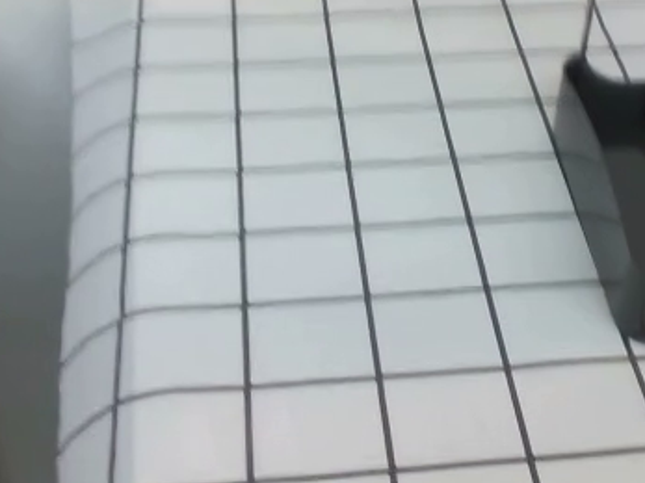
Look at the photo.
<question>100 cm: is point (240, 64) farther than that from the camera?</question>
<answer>nope</answer>
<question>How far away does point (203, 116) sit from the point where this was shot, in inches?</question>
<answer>20.8 in</answer>
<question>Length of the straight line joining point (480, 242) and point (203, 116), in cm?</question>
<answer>14.9 cm</answer>
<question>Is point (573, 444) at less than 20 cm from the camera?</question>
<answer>nope</answer>
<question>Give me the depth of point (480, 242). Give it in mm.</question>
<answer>463 mm</answer>
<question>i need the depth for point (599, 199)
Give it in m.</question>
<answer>0.442 m</answer>
